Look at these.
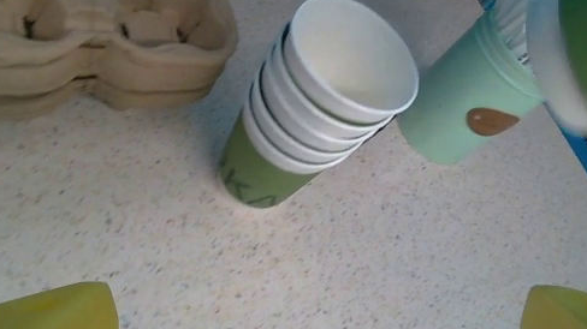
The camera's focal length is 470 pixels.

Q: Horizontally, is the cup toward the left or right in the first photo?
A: right
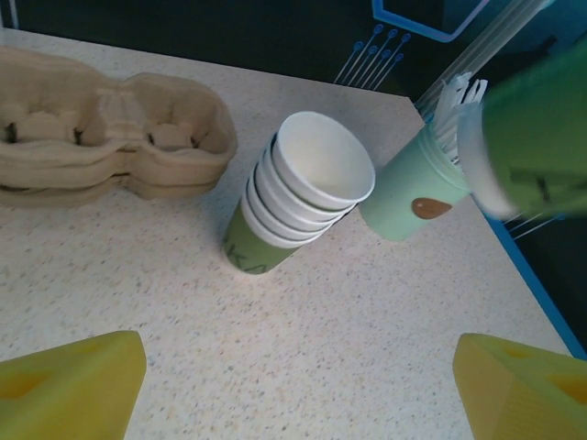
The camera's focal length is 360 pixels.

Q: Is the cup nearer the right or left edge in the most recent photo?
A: right
